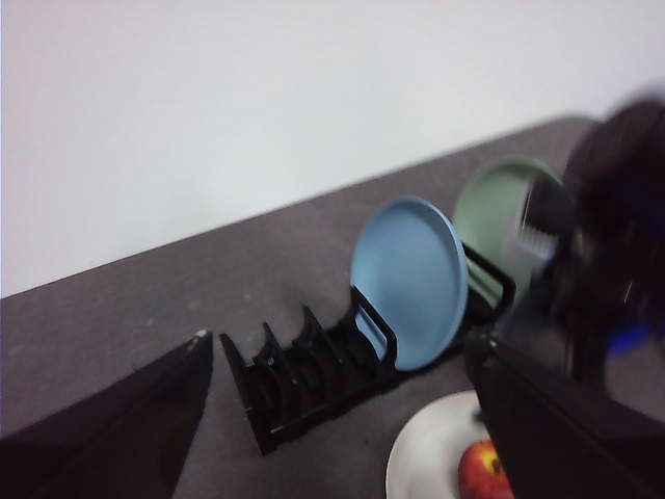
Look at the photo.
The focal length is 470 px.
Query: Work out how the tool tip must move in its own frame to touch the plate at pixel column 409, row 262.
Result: right: 84 mm / down: 142 mm / forward: 415 mm
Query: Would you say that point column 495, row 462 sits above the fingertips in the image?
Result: no
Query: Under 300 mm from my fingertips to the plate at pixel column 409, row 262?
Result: no
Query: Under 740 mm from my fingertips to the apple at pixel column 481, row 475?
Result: yes
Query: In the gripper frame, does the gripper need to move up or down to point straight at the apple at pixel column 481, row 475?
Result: down
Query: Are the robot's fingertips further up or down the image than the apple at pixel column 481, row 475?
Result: up
